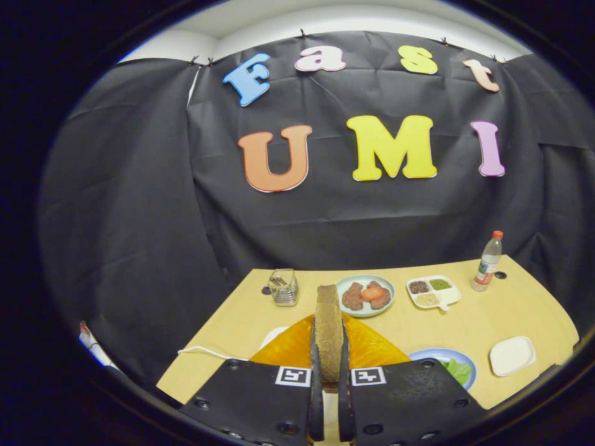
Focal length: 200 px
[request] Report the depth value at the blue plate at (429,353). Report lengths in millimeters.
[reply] 268
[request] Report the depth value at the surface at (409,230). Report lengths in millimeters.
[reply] 739
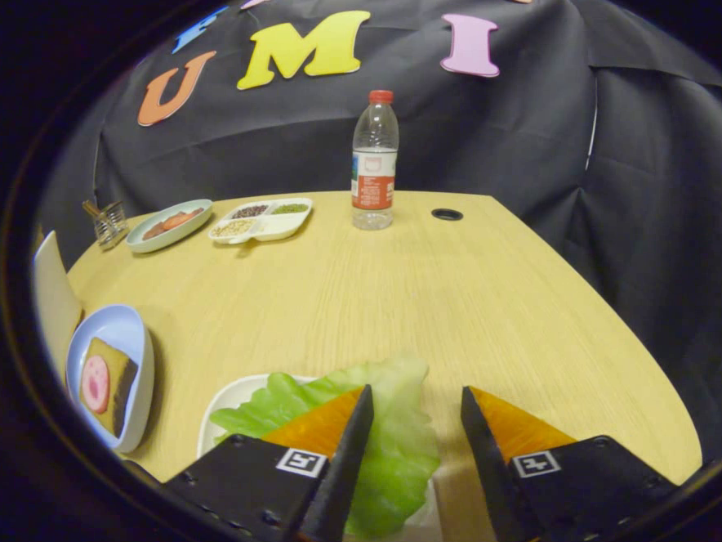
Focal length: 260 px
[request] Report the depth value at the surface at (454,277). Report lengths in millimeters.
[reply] 278
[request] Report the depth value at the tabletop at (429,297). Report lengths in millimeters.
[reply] 249
